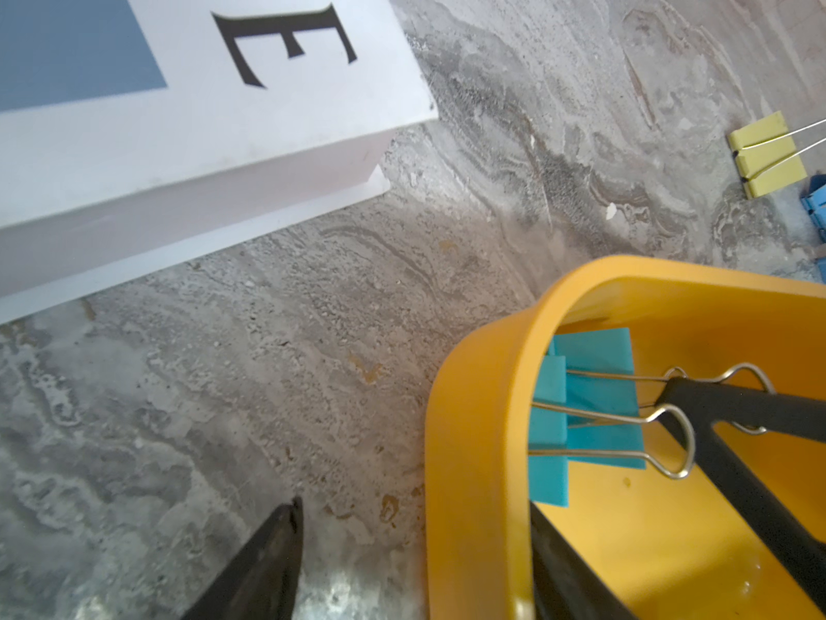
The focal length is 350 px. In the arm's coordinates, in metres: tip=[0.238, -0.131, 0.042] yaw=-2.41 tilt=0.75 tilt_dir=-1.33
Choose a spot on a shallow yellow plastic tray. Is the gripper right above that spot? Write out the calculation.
Shallow yellow plastic tray: pixel (669, 545)
Spot straight below the gripper: (407, 509)
Offset right in the picture ≈ 0.152 m
Offset up in the picture ≈ -0.043 m
Picture right, in the arm's axes = (cos(yaw), sin(yaw)) = (cos(-2.41), sin(-2.41)) = (-0.744, -0.668)
Picture up, in the arm's axes = (-sin(yaw), cos(yaw)) = (0.668, -0.744)
Move = offset right · picture right + offset up · picture up = 0.152 · (-0.744, -0.668) + (-0.043) · (0.668, -0.744) = (-0.142, -0.070) m
New position = tip + move = (0.238, -0.131) + (-0.142, -0.070) = (0.096, -0.201) m
Length of the move = √((-0.142)² + (-0.070)²) = 0.158 m
Lined up (within 0.02 m)? 0.158 ≥ 0.02, so no
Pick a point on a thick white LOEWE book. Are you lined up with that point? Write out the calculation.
Thick white LOEWE book: pixel (132, 134)
Spot straight below the gripper: (407, 509)
Offset right in the picture ≈ -0.067 m
Offset up in the picture ≈ 0.079 m
Picture right, in the arm's axes = (cos(yaw), sin(yaw)) = (cos(-2.41), sin(-2.41)) = (-0.744, -0.668)
Picture up, in the arm's axes = (-sin(yaw), cos(yaw)) = (0.668, -0.744)
Move = offset right · picture right + offset up · picture up = -0.067 · (-0.744, -0.668) + 0.079 · (0.668, -0.744) = (0.103, -0.014) m
New position = tip + move = (0.238, -0.131) + (0.103, -0.014) = (0.341, -0.145) m
Length of the move = √(0.103² + (-0.014)²) = 0.104 m
Lined up (within 0.02 m)? 0.104 ≥ 0.02, so no
